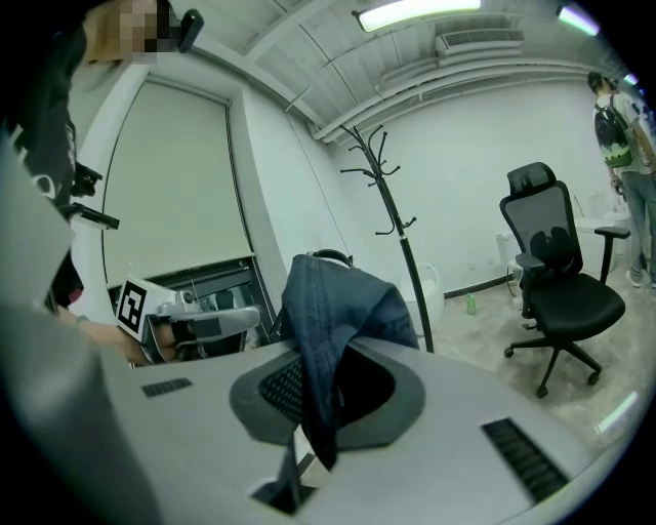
| the point at (467, 228) camera depth (millimeters) | 1486 |
| the point at (285, 219) camera depth (millimeters) | 924 |
| the point at (367, 229) camera depth (millimeters) | 2105 |
